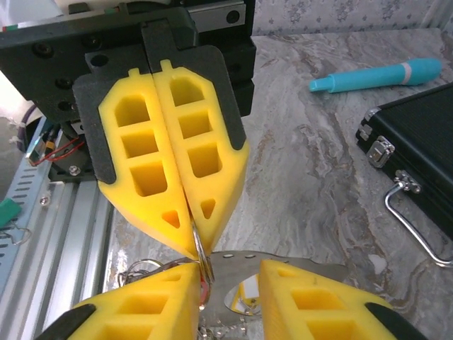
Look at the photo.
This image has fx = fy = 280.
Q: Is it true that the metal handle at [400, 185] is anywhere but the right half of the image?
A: no
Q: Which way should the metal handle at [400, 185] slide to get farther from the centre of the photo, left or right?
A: right
